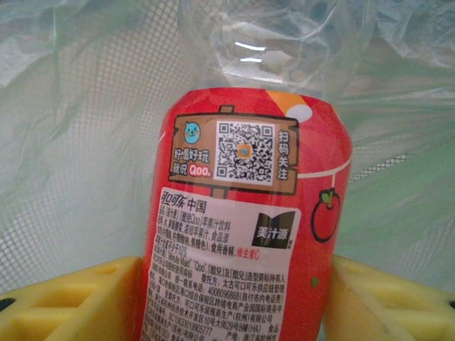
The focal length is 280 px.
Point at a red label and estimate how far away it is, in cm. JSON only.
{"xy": [253, 148], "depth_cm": 6.7}
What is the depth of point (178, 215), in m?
0.071
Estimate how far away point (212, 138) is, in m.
0.069
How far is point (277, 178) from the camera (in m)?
0.067
